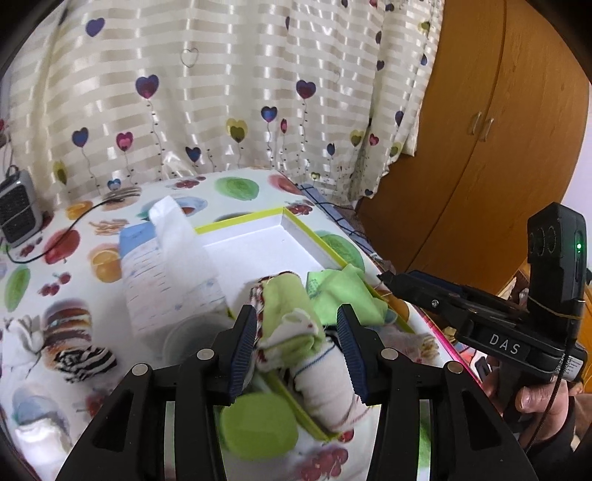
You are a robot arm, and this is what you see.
Is the tissue pack at x=163, y=274 nearer to the camera than the folded green cloth at x=342, y=292, or the other way round? Answer: The tissue pack
Let me check the distance from the white sock roll at x=326, y=385 to the tissue pack at x=163, y=274. Report lengths in centimetres. Answer: ~15.6 cm
Let me check the distance from the folded green cloth at x=342, y=292 to the round container at x=189, y=337. Report lengths in centimetres. Answer: ~15.9 cm
Tell which is farther away: the white sock roll at x=326, y=385 or the green lid at x=259, y=426. Answer: The white sock roll
